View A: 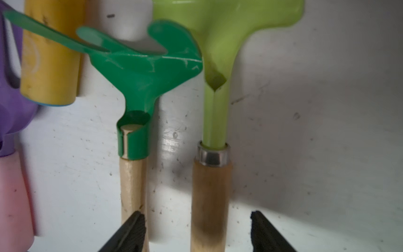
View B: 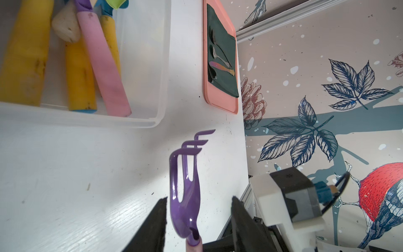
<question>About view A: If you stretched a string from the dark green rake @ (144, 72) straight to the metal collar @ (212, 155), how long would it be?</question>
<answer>Roughly 0.057 meters.</answer>
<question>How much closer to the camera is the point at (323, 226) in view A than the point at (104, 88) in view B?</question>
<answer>0.045 meters.</answer>
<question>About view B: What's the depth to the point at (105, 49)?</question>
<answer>Roughly 0.146 meters.</answer>
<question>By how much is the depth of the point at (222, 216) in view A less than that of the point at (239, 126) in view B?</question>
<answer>0.582 meters.</answer>
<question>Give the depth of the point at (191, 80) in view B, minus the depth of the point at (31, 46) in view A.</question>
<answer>0.289 meters.</answer>
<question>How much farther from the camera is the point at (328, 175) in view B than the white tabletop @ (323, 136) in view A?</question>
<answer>0.535 meters.</answer>
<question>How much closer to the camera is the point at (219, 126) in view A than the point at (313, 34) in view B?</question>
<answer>0.521 meters.</answer>
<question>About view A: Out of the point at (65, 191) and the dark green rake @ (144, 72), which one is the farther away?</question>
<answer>The point at (65, 191).</answer>
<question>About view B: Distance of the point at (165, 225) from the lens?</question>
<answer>Roughly 0.093 meters.</answer>
